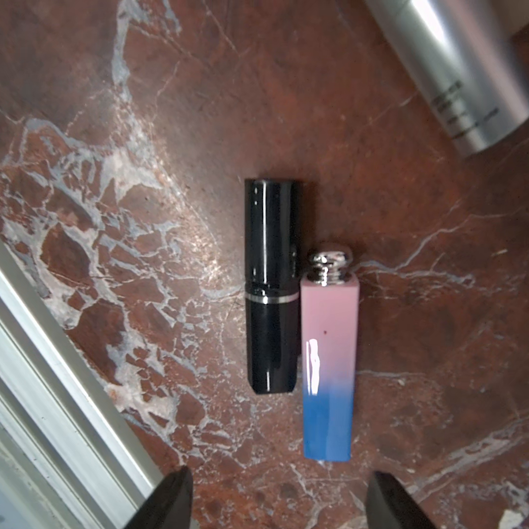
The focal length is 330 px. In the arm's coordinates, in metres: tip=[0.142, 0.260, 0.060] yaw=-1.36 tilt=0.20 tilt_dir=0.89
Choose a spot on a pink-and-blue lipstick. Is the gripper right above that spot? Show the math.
Pink-and-blue lipstick: at (329, 353)
Spot straight below the gripper: (294, 379)
Gap right in the image ≈ 0.014 m
Gap up in the image ≈ 0.023 m
Image right, in the arm's axes = (cos(yaw), sin(yaw)) = (cos(-1.36), sin(-1.36)) = (0.209, -0.978)
Image up, in the arm's axes = (-sin(yaw), cos(yaw)) = (0.978, 0.209)
Move = gap right · image right + gap up · image up = 0.014 · (0.209, -0.978) + 0.023 · (0.978, 0.209) = (0.025, -0.009) m
Goal = tip + move = (0.142, 0.260) + (0.025, -0.009) = (0.167, 0.251) m
Distance to move = √(0.025² + (-0.009)²) = 0.027 m
Lined up (within 0.02 m)? 0.027 ≥ 0.02, so no
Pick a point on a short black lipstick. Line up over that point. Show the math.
Short black lipstick: at (271, 286)
Spot straight below the gripper: (294, 379)
Gap right in the image ≈ -0.007 m
Gap up in the image ≈ 0.045 m
Image right, in the arm's axes = (cos(yaw), sin(yaw)) = (cos(-1.36), sin(-1.36)) = (0.209, -0.978)
Image up, in the arm's axes = (-sin(yaw), cos(yaw)) = (0.978, 0.209)
Move = gap right · image right + gap up · image up = -0.007 · (0.209, -0.978) + 0.045 · (0.978, 0.209) = (0.043, 0.016) m
Goal = tip + move = (0.142, 0.260) + (0.043, 0.016) = (0.185, 0.276) m
Distance to move = √(0.043² + 0.016²) = 0.046 m
Lined up to begin with (within 0.02 m)? 0.046 ≥ 0.02, so no
